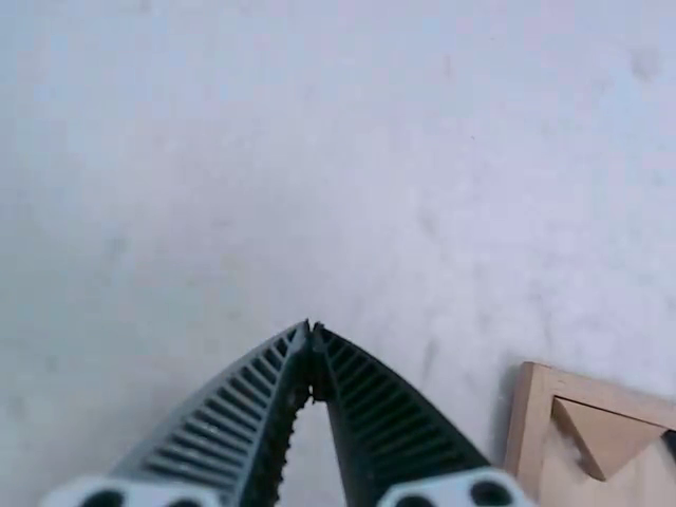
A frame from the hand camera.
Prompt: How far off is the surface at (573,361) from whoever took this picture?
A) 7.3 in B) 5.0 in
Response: A

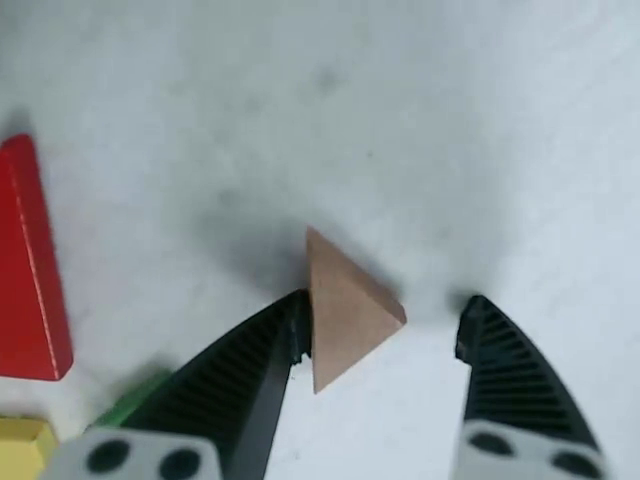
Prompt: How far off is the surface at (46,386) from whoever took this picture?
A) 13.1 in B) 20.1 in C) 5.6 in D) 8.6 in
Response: C

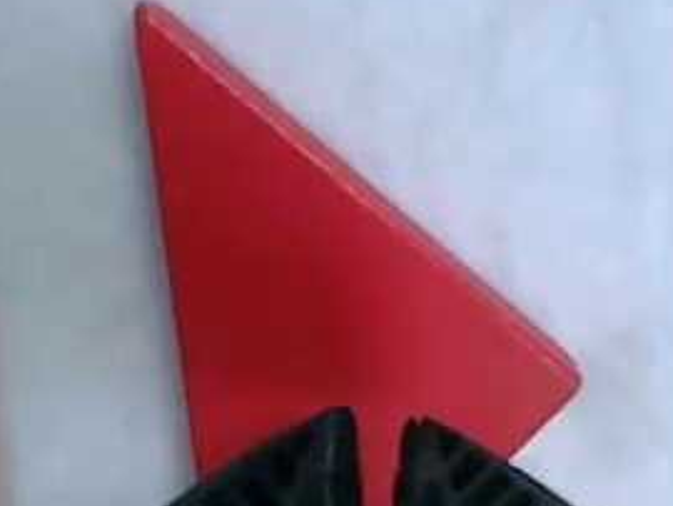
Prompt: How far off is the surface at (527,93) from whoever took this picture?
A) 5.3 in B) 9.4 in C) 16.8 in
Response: A

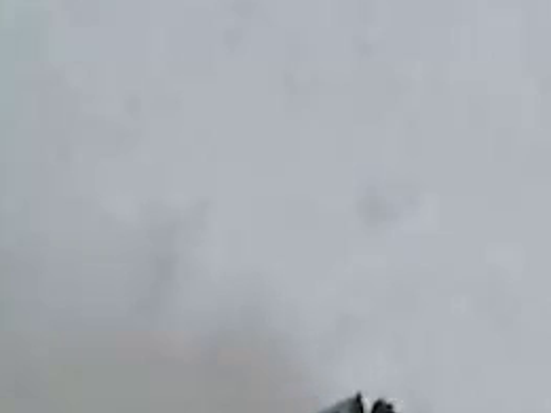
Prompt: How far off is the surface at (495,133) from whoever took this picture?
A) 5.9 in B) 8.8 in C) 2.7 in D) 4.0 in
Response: A

